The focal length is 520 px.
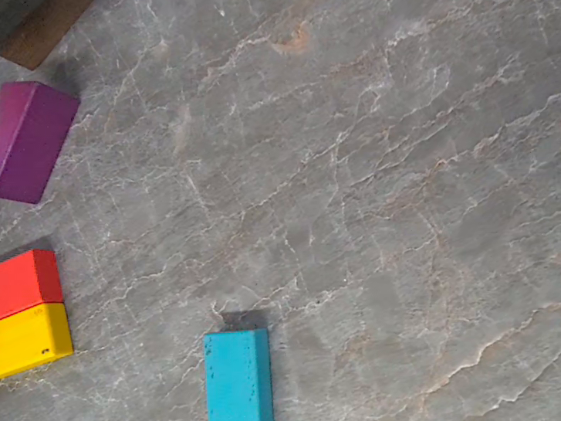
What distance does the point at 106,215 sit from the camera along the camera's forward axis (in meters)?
0.317

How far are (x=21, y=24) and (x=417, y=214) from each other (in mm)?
220

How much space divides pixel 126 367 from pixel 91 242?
0.231ft

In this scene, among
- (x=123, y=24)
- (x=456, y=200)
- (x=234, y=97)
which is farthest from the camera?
(x=123, y=24)

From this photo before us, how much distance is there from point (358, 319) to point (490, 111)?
0.356 feet

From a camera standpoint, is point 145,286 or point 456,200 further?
point 145,286

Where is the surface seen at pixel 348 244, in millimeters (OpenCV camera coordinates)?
(35, 16, 253)

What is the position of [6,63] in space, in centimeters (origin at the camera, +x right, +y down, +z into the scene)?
(-16.3, -7.9, 36.3)

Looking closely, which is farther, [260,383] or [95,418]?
[95,418]

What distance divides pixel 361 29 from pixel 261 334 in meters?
0.148

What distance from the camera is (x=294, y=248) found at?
0.265m

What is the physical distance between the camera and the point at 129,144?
31.6cm

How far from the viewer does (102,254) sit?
0.315 metres

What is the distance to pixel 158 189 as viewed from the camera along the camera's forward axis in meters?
0.304

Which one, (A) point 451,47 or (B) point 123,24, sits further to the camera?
(B) point 123,24

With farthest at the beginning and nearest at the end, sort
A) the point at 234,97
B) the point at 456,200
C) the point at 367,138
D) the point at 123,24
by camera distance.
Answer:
the point at 123,24 > the point at 234,97 > the point at 367,138 > the point at 456,200

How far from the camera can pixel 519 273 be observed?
218mm

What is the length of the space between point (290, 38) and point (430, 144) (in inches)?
3.59

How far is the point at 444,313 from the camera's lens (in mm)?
229

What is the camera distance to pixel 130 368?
296mm

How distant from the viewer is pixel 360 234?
0.252m

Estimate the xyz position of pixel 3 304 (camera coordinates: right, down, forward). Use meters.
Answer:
(-0.156, 0.054, 0.321)

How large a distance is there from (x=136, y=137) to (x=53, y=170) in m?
0.060
